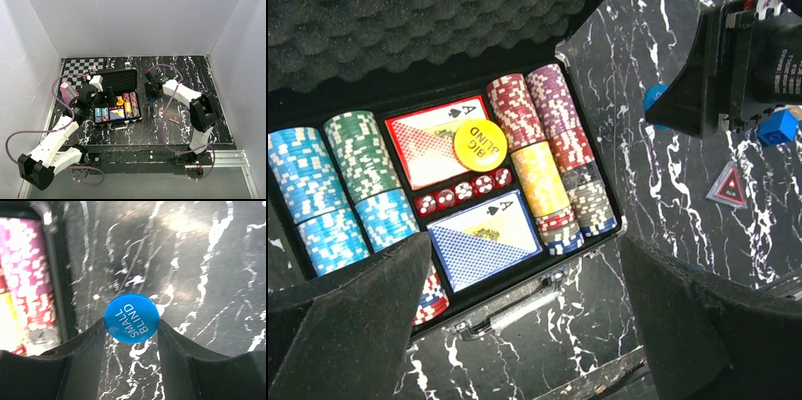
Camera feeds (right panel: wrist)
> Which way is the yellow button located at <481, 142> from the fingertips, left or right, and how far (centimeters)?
left 4.3 cm
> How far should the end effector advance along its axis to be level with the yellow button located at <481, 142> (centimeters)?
about 15.6 cm
